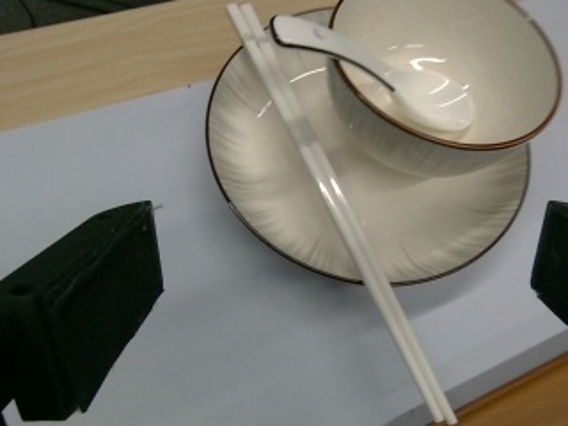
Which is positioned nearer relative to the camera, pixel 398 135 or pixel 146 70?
pixel 398 135

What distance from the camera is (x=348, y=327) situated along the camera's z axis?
196 millimetres

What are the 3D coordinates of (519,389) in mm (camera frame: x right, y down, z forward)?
(117, 88, 180)

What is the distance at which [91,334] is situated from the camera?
70 millimetres

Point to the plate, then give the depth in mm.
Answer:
[272,178], 222 mm

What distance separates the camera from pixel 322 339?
19.4cm

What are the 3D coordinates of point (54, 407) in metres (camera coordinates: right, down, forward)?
(-0.036, 0.031, 0.064)

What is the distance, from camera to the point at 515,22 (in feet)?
0.625

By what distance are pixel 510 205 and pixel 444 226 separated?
36 mm

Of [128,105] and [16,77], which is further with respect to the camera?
[16,77]

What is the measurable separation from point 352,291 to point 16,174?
0.198 metres

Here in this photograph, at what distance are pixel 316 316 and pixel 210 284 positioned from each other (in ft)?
0.190

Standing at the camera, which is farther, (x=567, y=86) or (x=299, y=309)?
(x=567, y=86)

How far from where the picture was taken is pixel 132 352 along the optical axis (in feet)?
0.629

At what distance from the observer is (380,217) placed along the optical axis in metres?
0.215

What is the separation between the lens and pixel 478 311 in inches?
7.86

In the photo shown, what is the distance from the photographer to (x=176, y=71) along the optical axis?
0.287m

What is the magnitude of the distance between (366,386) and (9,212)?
0.210 meters
